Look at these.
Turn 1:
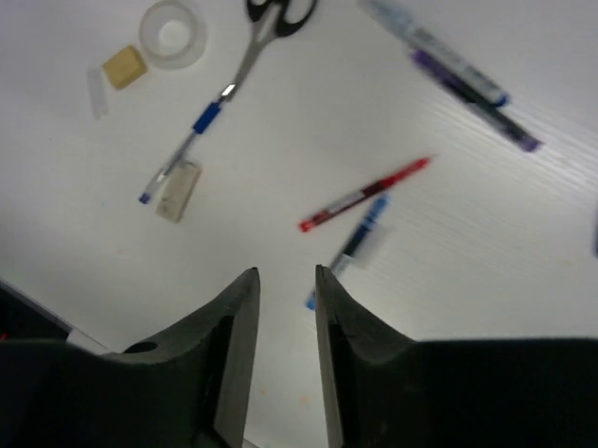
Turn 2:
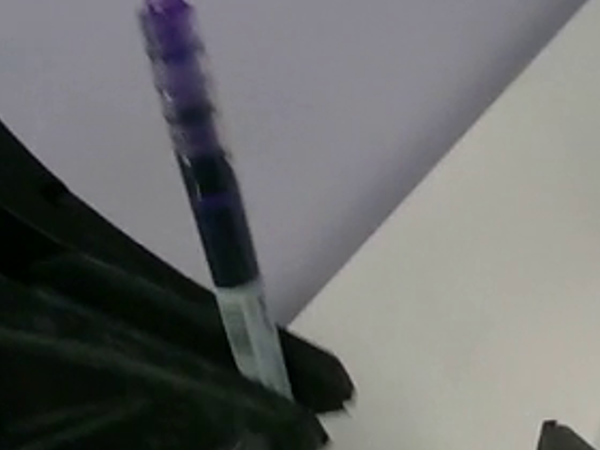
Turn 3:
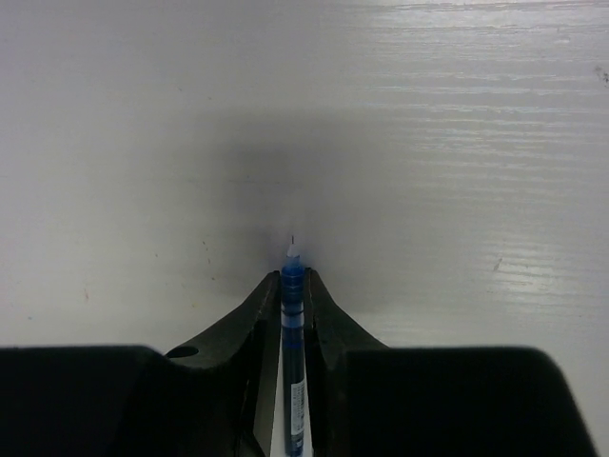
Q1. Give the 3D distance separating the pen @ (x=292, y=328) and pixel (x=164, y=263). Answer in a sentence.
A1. A straight line from the pen @ (x=292, y=328) to pixel (x=164, y=263) would be 6.1 cm long.

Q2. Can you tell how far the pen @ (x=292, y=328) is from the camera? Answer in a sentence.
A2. From the look of it, the pen @ (x=292, y=328) is 15.2 cm from the camera.

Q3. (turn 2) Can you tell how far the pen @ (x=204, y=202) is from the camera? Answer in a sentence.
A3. The range from the camera to the pen @ (x=204, y=202) is 15.7 cm.

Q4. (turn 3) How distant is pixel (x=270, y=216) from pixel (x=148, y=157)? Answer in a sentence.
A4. The direct distance between pixel (x=148, y=157) and pixel (x=270, y=216) works out to 5.2 cm.

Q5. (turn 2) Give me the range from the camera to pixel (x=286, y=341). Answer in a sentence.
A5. From where the picture was taken, pixel (x=286, y=341) is about 18.2 cm away.

